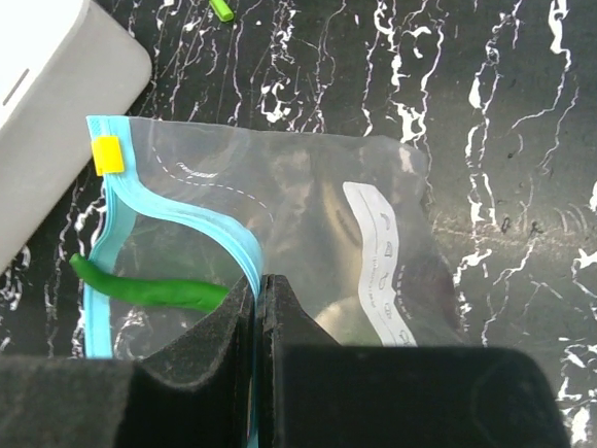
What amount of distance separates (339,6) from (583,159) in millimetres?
253

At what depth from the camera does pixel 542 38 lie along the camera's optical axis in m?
0.371

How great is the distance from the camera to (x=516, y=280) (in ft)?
1.160

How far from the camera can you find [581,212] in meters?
0.346

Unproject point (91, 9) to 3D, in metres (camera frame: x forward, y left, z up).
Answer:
(0.373, 0.176, 0.181)

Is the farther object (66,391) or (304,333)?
(304,333)

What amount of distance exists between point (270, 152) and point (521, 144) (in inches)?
8.18

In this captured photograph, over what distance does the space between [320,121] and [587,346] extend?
0.283 meters

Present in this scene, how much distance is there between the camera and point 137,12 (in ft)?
1.666

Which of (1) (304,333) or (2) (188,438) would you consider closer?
(2) (188,438)

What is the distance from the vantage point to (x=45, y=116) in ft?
1.289

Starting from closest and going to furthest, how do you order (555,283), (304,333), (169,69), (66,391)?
(66,391) → (304,333) → (555,283) → (169,69)

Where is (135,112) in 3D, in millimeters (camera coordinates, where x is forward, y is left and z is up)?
(490, 181, 123)

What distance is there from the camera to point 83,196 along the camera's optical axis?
49.8 cm

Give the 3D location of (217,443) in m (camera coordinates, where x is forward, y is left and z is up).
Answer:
(0.065, 0.012, -0.033)

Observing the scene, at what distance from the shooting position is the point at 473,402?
1.25 inches

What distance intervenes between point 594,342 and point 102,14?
1.578 ft

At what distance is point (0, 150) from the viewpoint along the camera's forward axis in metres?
0.376

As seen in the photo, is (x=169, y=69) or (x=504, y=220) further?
(x=169, y=69)

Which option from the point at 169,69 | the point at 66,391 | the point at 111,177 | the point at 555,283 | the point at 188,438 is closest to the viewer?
the point at 66,391

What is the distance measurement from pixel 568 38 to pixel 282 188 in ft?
0.891

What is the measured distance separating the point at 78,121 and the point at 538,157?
1.370ft

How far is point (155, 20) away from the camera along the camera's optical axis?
1.634ft
